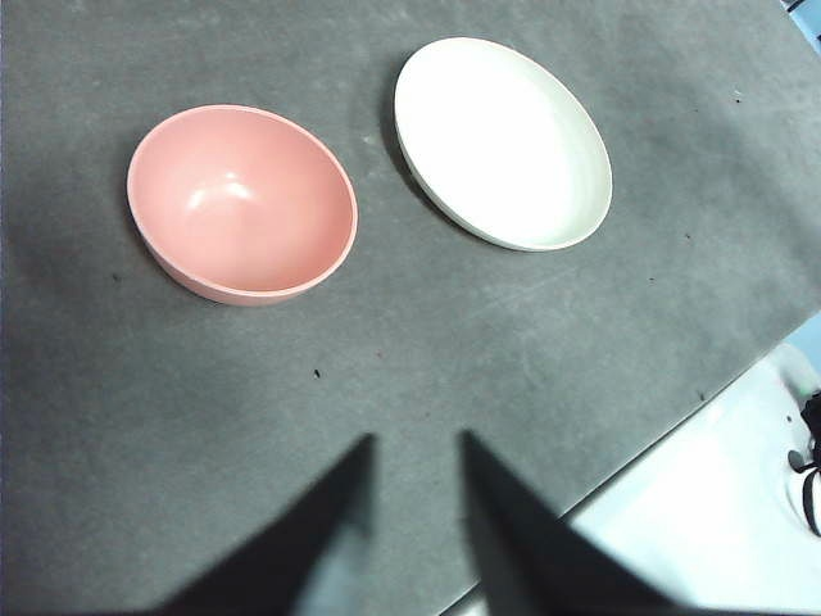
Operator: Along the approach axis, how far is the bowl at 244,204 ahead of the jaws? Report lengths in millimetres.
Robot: I'd say 264 millimetres.
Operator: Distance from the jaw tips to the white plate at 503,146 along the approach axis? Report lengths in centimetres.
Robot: 40.9 centimetres from the fingertips.
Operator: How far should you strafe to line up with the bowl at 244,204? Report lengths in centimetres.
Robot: Should be 11.2 centimetres left.
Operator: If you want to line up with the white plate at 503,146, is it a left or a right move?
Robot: For the white plate at 503,146, it's right.
